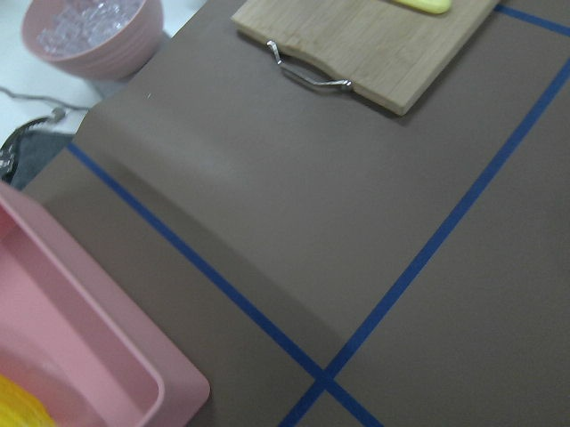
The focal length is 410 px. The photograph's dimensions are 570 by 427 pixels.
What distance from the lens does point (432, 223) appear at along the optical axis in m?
0.36

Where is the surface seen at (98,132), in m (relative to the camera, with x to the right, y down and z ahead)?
(-0.218, -0.097, 0.483)

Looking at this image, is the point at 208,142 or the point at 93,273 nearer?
the point at 93,273

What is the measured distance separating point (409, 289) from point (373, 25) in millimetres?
271

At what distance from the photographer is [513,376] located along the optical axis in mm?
303

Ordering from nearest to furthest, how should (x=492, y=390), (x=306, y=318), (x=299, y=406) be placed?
1. (x=492, y=390)
2. (x=299, y=406)
3. (x=306, y=318)

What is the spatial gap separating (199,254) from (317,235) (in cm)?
11.4

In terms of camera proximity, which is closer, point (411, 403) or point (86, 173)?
point (411, 403)

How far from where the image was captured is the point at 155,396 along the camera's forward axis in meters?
0.36

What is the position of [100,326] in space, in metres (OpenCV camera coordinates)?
(-0.175, 0.104, 0.392)

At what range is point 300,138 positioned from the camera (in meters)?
0.42

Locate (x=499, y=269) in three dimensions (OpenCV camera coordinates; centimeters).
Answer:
(17.1, 4.3, 33.2)

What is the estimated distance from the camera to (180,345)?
0.37 meters

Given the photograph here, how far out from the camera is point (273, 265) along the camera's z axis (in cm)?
37.7

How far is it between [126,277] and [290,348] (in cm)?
17.8

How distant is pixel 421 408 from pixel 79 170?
1.376 feet

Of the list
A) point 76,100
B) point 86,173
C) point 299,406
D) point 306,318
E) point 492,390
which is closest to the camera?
point 492,390

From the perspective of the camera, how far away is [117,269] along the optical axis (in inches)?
16.16

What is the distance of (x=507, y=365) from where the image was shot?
307 mm

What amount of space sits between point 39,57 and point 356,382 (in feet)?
1.78

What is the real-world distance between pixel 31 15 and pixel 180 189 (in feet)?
1.24

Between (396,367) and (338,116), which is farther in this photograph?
(338,116)

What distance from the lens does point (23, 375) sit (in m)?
0.39
